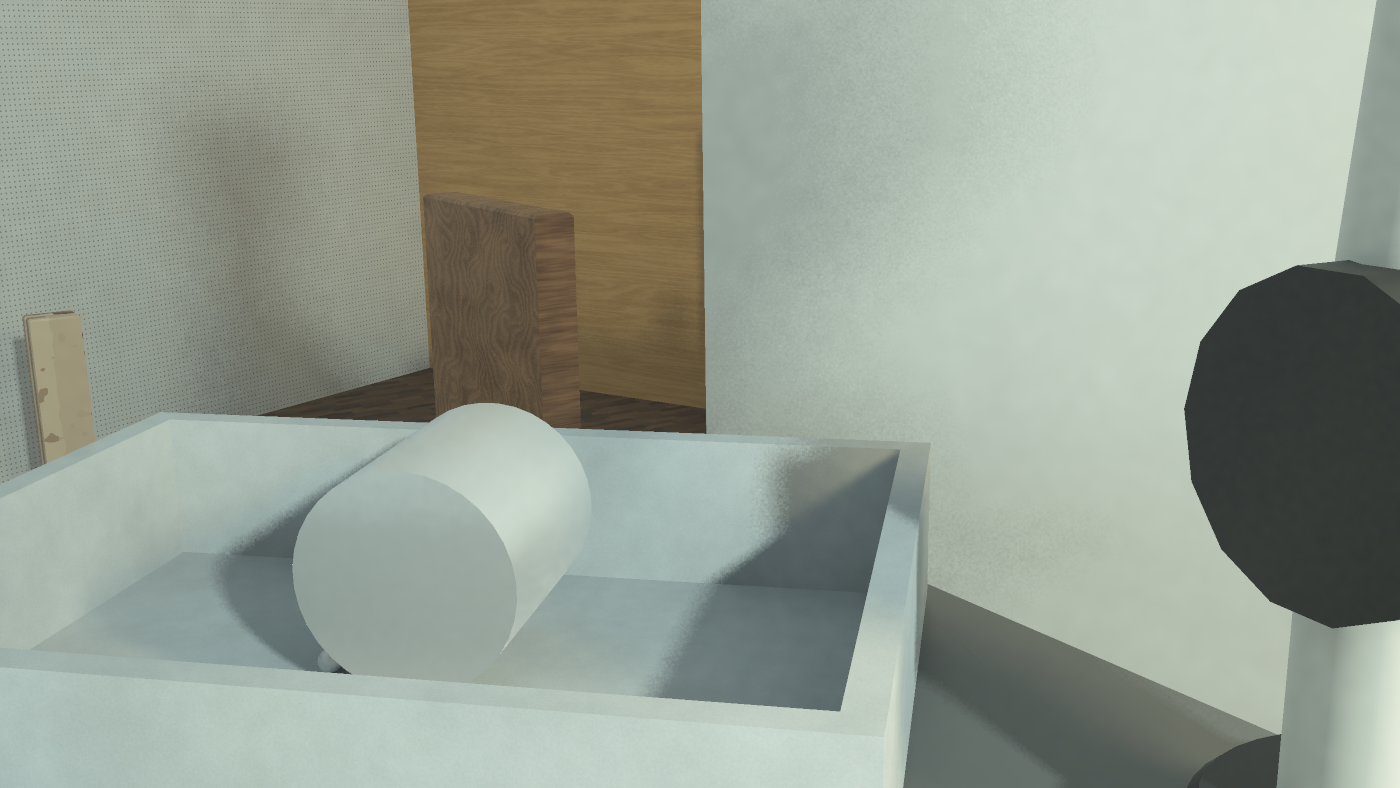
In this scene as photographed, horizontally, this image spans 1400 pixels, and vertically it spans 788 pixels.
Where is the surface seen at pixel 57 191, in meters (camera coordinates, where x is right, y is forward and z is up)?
(-1.702, 3.824, 0.536)

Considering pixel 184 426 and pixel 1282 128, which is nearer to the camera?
pixel 1282 128

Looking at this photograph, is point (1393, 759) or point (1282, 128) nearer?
point (1393, 759)

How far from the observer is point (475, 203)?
1.769 m

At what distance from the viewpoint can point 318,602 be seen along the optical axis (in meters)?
0.555

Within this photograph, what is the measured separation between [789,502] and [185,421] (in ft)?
1.029

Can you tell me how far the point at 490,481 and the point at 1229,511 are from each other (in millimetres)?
273

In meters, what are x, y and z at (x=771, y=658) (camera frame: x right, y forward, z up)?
(0.031, 0.619, -0.113)

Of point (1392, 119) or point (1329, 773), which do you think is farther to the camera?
point (1329, 773)

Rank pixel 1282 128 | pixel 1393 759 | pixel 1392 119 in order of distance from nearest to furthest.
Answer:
pixel 1392 119 → pixel 1393 759 → pixel 1282 128

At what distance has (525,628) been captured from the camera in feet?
2.147

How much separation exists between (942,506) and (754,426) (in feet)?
0.599

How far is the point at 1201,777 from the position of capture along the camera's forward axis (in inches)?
17.98

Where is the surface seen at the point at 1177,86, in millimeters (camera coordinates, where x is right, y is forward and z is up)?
(217, 656, 140)

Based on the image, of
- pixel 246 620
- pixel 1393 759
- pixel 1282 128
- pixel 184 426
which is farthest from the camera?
pixel 184 426

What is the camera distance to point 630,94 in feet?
14.422

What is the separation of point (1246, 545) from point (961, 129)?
0.411 metres

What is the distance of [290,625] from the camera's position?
66.1 centimetres

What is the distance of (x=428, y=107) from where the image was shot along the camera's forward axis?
4.852 metres

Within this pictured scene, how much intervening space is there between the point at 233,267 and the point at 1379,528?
4292mm

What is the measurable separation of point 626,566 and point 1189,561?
271 mm

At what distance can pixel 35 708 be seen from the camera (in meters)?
0.449

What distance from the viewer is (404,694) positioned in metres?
0.425
